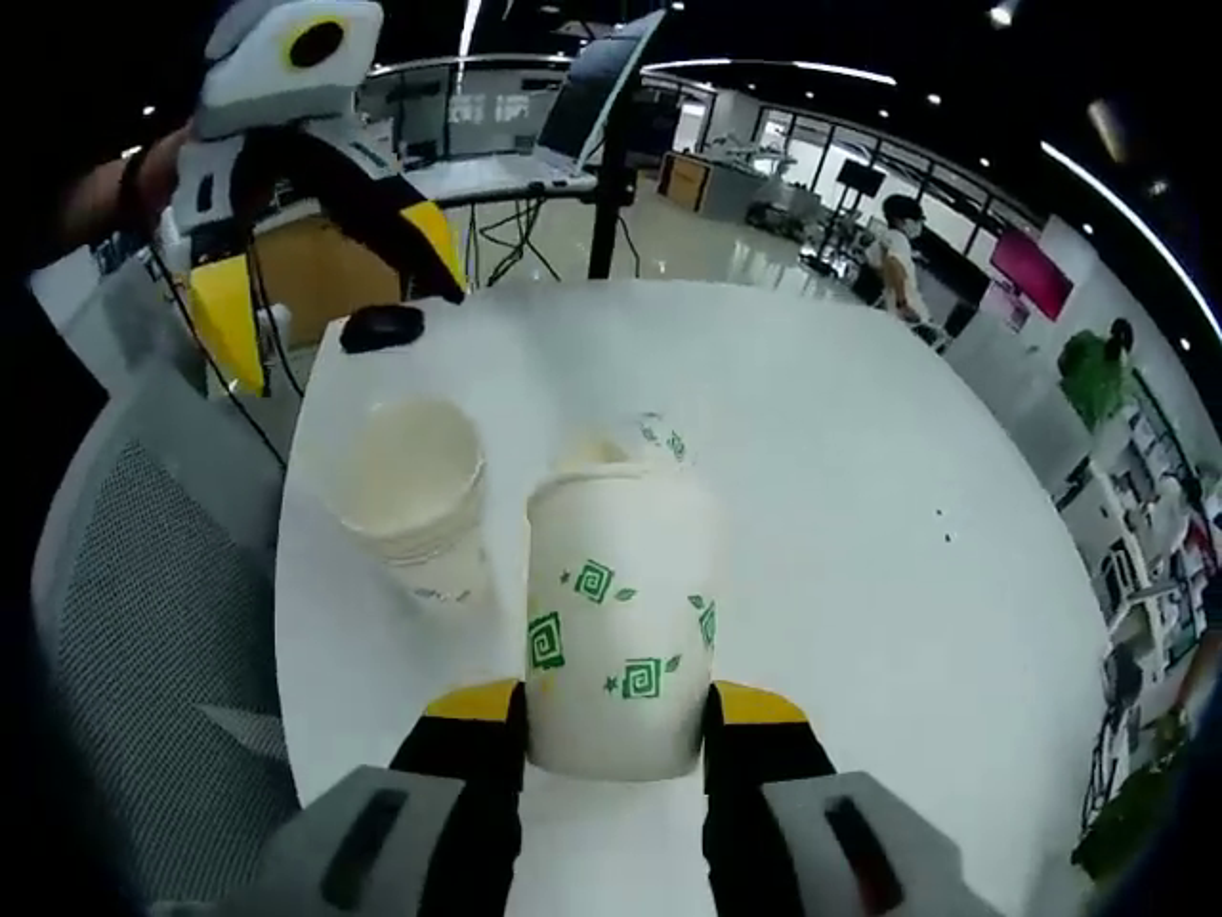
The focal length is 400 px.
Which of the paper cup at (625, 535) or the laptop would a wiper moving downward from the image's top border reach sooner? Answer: the laptop
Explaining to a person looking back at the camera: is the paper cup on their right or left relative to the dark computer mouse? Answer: left
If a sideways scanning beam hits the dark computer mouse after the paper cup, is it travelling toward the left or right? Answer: left
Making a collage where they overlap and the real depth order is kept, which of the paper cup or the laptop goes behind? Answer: the laptop
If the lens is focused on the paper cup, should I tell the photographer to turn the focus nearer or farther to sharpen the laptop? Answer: farther
